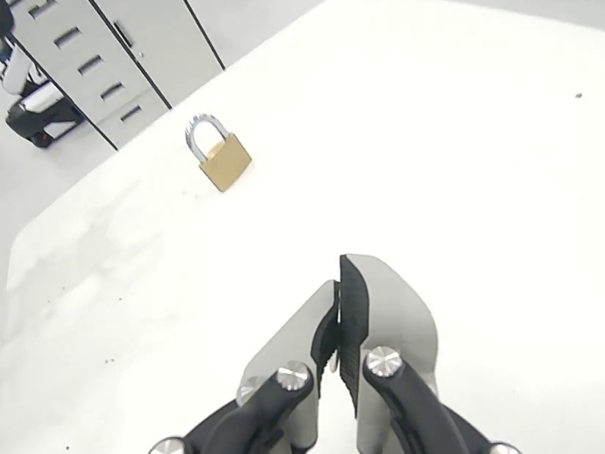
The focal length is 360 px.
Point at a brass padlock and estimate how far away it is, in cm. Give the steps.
Position in the image: (227, 159)
Edge pixels: (199, 162), (234, 134)
Apparent size = √((234 - 199)² + (162 - 134)²) = 45 px
True size ≈ 3.9 cm
Distance = focal length · true size / apparent size = 360 · 3.9 / 45 = 31.2 cm
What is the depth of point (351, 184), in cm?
25.5
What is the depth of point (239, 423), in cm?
7.5
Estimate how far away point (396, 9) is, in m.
0.38
